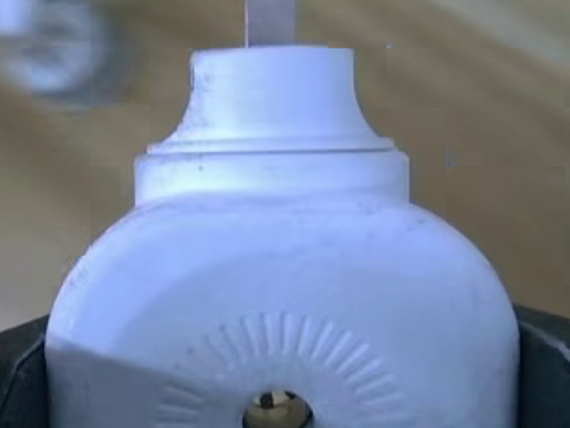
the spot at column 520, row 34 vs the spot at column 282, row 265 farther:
the spot at column 520, row 34
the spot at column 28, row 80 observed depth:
19.1 centimeters
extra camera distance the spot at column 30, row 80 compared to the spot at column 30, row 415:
11.3 centimeters
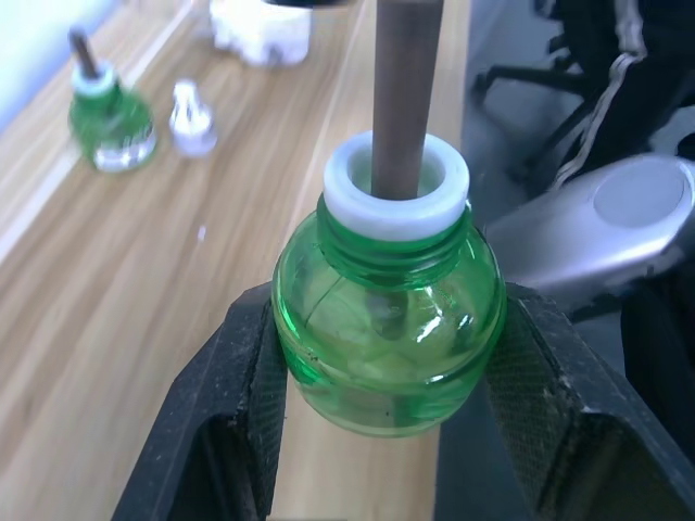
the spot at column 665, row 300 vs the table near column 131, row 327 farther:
the spot at column 665, row 300
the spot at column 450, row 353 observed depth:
7.0 centimeters
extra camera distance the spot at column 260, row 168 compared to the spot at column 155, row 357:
7.0 centimeters
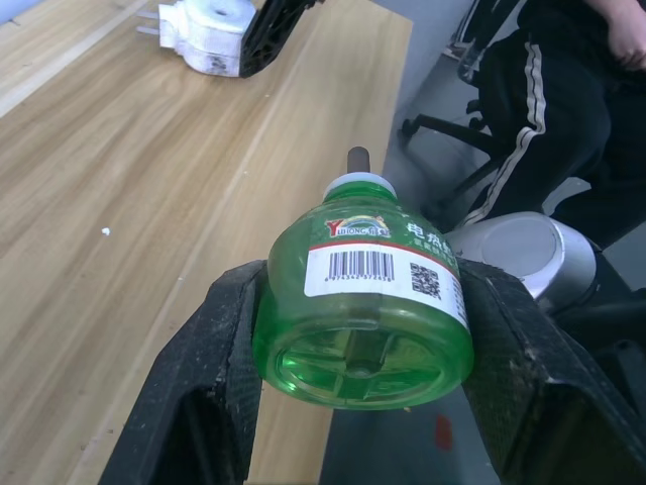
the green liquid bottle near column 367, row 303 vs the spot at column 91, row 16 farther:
the spot at column 91, row 16
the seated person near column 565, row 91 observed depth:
85.0 centimeters
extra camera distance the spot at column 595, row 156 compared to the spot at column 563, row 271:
58.2 centimeters
